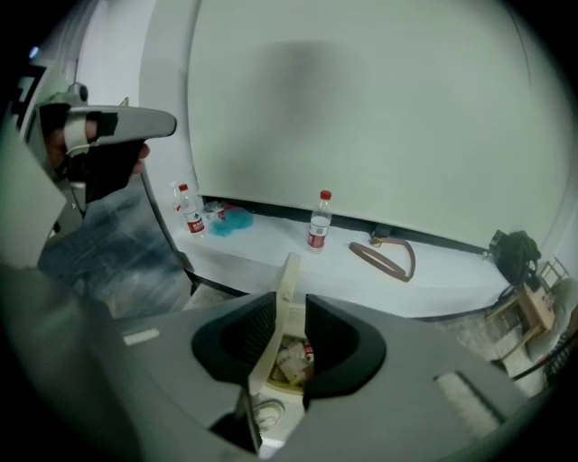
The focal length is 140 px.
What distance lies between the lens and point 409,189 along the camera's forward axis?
392 millimetres

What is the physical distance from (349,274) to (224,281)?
0.57m

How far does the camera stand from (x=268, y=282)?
49.9 cm

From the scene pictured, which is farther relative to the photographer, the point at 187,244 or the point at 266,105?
the point at 187,244

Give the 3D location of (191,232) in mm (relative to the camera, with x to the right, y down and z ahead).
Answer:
(-397, 14, 471)

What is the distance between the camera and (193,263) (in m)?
0.58

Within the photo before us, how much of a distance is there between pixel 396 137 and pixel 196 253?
86.6 centimetres

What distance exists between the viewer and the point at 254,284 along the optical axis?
1.741 feet

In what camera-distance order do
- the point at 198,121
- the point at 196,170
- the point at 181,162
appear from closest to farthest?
the point at 198,121 → the point at 181,162 → the point at 196,170

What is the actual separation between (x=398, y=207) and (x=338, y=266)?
32.8 cm

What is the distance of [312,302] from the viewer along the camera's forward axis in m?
0.10

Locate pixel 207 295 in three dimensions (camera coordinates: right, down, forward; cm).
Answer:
(-48.4, 38.3, 66.1)

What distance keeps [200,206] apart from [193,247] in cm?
25.7

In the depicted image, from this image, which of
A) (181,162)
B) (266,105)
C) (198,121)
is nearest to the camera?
(266,105)

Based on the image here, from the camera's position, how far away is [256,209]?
0.68m

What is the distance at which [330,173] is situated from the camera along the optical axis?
439 millimetres

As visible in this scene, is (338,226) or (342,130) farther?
(338,226)

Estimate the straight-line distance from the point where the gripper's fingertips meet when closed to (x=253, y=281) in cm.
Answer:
47.0

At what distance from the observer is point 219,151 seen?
471 mm

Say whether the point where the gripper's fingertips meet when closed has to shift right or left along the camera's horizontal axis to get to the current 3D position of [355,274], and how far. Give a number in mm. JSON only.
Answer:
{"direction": "right", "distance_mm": 223}

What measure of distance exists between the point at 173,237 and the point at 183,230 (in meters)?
0.06

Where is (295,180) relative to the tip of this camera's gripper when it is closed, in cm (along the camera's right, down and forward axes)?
(2.2, -22.8, 37.1)

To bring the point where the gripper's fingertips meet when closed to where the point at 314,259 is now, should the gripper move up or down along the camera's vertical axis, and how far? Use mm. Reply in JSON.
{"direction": "down", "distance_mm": 55}

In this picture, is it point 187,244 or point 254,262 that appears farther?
point 187,244

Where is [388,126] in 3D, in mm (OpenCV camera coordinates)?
(304, -320, 310)

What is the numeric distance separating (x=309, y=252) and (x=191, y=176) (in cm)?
64.4

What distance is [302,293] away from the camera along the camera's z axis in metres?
0.48
